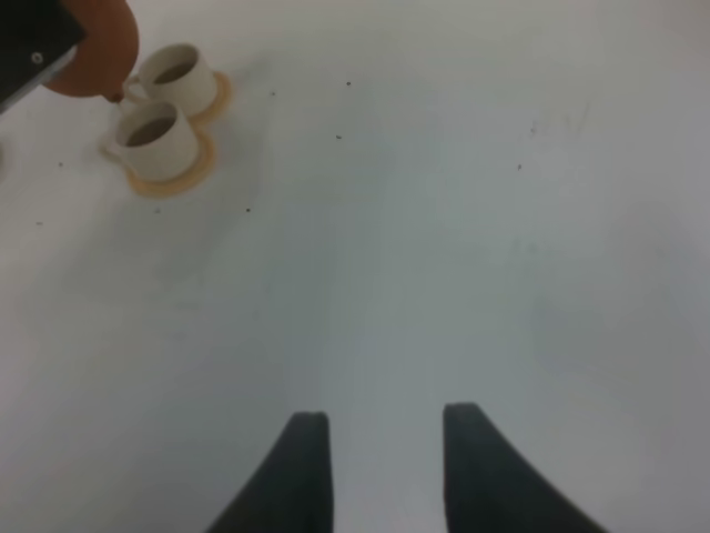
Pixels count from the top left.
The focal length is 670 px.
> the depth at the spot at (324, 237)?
17.0 inches.
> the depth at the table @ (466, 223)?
16.3 inches.
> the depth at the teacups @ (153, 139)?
19.6 inches.
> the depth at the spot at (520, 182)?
16.7 inches.
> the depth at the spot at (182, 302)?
16.6 inches.
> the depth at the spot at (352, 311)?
15.3 inches.
